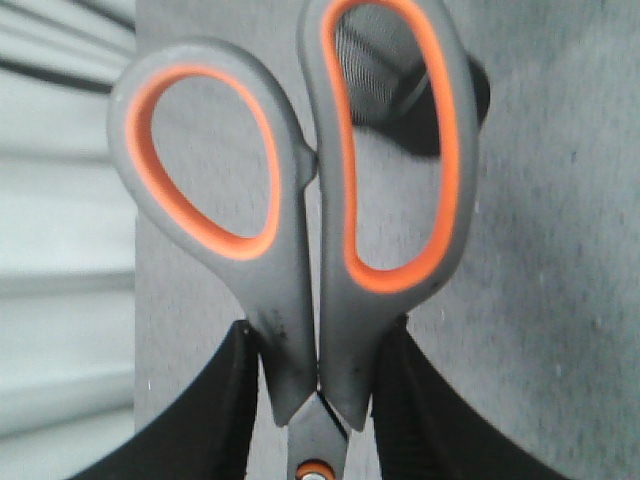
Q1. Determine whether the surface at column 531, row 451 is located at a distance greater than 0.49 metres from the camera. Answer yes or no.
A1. No.

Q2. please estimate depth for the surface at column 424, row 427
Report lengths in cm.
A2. About 7.3 centimetres.

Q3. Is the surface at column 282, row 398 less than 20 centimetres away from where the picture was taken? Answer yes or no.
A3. Yes.

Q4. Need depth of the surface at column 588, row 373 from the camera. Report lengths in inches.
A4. About 11.7 inches.

